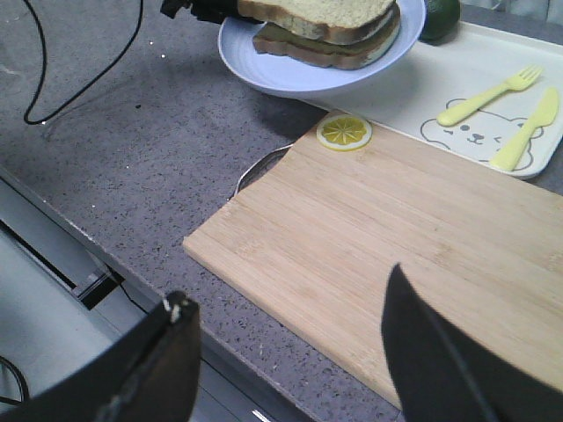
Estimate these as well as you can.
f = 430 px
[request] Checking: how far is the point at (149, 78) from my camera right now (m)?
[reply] around 0.60 m
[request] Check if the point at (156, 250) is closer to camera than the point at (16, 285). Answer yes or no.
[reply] yes
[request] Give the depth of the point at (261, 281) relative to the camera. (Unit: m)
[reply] around 0.35 m
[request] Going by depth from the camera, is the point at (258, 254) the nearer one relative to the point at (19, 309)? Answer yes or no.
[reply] yes
